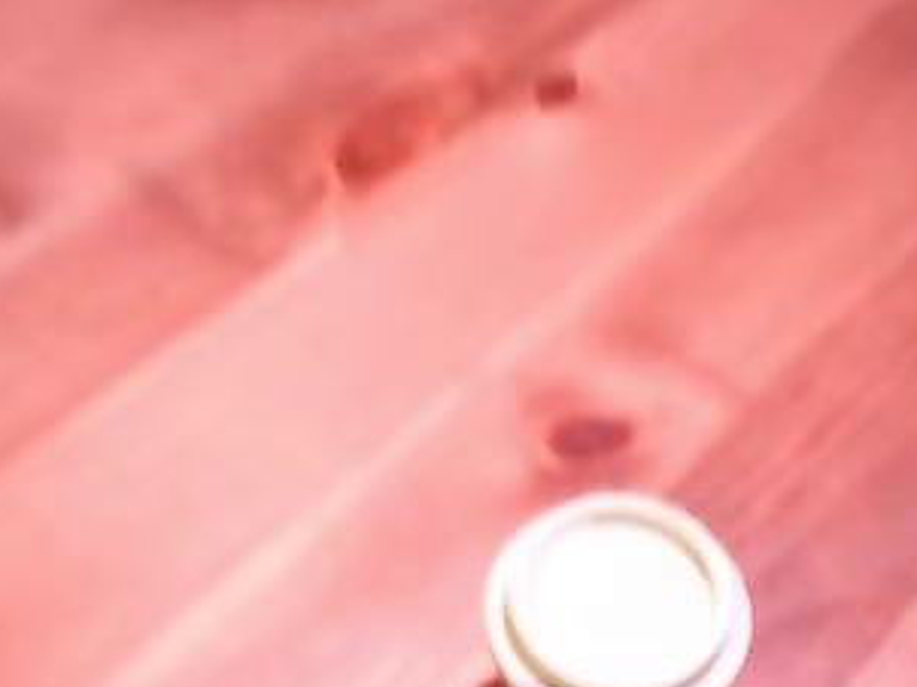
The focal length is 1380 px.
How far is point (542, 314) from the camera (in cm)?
27.3
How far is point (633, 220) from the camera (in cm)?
29.1
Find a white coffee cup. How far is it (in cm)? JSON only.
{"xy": [614, 603], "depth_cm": 18.8}
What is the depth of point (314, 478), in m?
0.25
